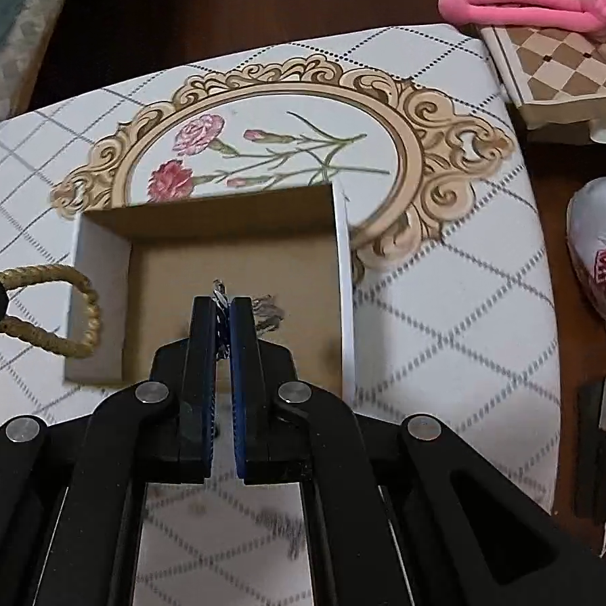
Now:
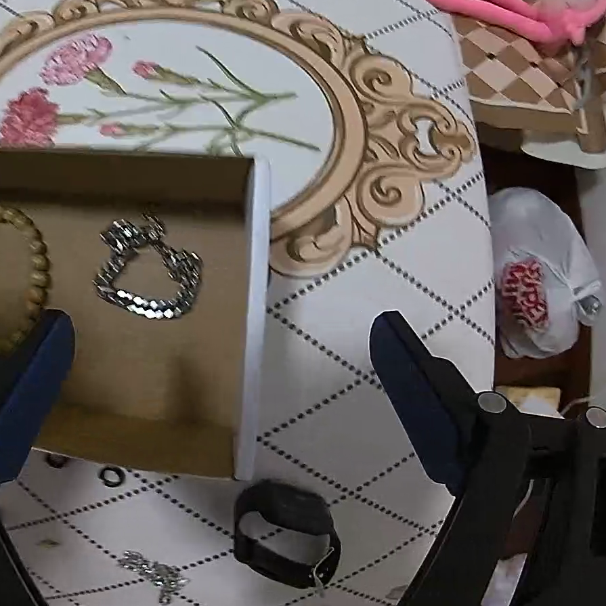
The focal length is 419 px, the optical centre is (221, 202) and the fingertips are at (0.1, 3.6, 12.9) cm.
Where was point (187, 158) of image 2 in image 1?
[288, 190]
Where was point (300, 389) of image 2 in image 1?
[395, 355]
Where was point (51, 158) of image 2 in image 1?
[197, 204]
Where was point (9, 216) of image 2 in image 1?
[163, 256]
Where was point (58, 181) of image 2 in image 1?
[200, 223]
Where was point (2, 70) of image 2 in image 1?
[140, 149]
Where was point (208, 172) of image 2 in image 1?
[304, 199]
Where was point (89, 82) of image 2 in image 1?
[212, 150]
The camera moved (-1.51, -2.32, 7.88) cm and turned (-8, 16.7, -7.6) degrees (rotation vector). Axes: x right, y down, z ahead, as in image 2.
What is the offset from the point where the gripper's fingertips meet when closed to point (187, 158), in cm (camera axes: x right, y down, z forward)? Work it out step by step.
In image 1: (288, 190)
Lens distortion: small
Without the rotation = (288, 190) rotated by (8, -16.7, 7.6) degrees = (170, 132)
Parallax in y = 132 - 158 = -26 px
Pixels from centre = 132 - 202 = -70 px
Depth = (focal length × move down - pixels from centre × move ahead) / parallax = (419 × (-2.32) - (-70) × 7.88) / (-26) = (-972.08 - (-551.6)) / (-26) = -420.48 / (-26) = 16.2 cm
Right of the camera = (x - centre x) × depth / focal length = (187 - 221) × 16.2 / 419 = -1.3 cm
Down from the camera = (y - centre y) × depth / focal length = (158 - 202) × 16.2 / 419 = -1.7 cm
Offset = (right, down, depth) - fingertips = (-1.3, -1.7, 16.2) - (0.1, 3.6, 12.9) = (-1.4, -5.3, 3.3) cm
Between the fingers? no
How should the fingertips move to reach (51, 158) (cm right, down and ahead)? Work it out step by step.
In image 1: (197, 204)
Lens distortion: too large to triangulate
Depth by eye ≈ 16.7 cm
Right of the camera ≈ -7.2 cm
Down from the camera ≈ -1.9 cm
Offset = (right, down, depth) - fingertips = (-7.2, -1.9, 16.7) - (0.1, 3.6, 12.9) = (-7.3, -5.5, 3.8) cm
Between the fingers? no
